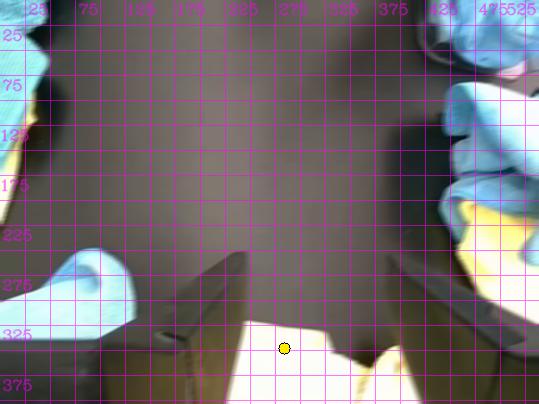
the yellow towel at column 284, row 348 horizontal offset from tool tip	Left by 1.2 cm.
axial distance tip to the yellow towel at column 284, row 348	11.6 cm.
